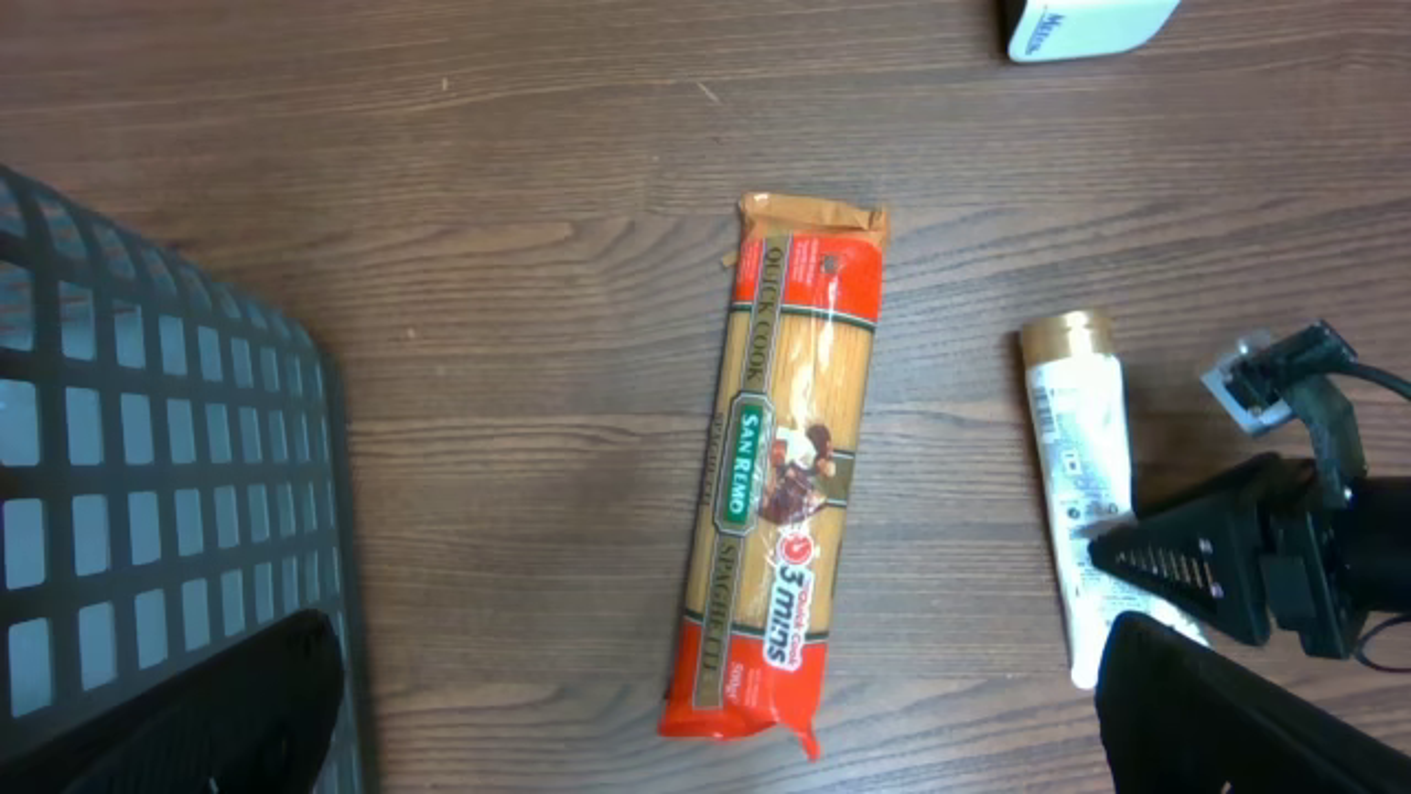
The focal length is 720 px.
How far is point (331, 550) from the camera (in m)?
0.399
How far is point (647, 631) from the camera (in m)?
0.433
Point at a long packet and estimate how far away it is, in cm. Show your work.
Pixel: (757, 616)
Edges: (739, 738), (821, 199)
Apparent size = √((821 - 739)² + (738 - 199)²) = 545 px
Real size ≈ 31.2 cm
Distance = focal length · real size / apparent size = 720 · 31.2 / 545 = 41.2 cm
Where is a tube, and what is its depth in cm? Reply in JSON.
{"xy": [1070, 356], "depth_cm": 39.0}
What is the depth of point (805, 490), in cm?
39.9
